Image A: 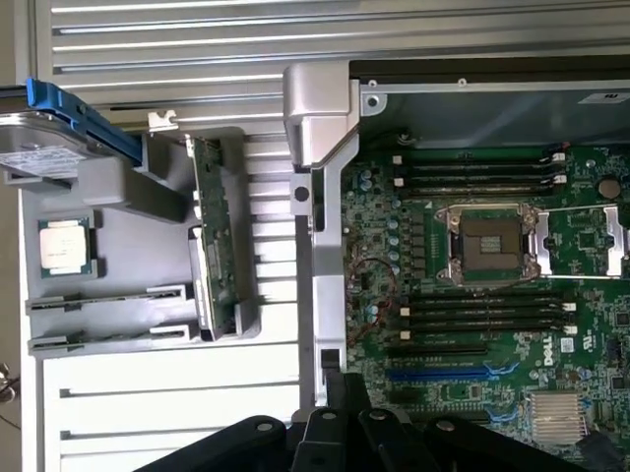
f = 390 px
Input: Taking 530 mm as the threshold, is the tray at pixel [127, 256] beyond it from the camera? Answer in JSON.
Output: {"result": false}
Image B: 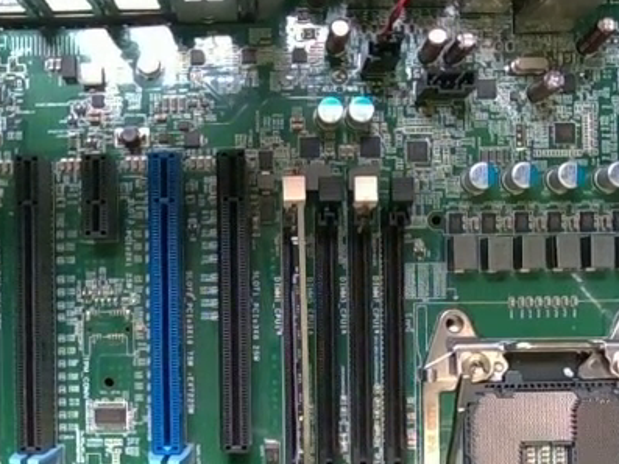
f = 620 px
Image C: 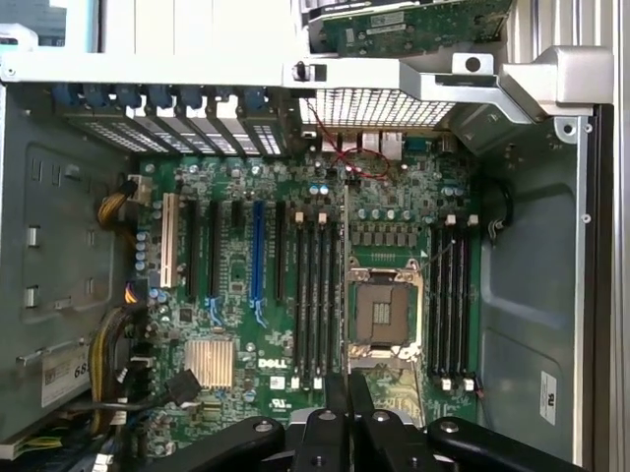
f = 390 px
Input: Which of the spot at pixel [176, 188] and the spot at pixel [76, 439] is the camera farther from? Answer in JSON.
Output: {"result": "spot at pixel [176, 188]"}
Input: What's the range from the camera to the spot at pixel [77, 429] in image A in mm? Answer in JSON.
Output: {"result_mm": 370}
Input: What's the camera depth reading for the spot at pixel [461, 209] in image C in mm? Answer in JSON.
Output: {"result_mm": 361}
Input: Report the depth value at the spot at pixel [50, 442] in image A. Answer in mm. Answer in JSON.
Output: {"result_mm": 368}
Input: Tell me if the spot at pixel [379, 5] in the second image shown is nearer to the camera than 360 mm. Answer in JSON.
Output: {"result": true}
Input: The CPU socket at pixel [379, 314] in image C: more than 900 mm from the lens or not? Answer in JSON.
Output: {"result": false}
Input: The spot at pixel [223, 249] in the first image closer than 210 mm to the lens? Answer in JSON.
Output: {"result": false}
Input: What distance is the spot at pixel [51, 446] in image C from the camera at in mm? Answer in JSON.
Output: {"result_mm": 294}
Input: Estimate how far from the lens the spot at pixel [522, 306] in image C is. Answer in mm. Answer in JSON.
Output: {"result_mm": 290}
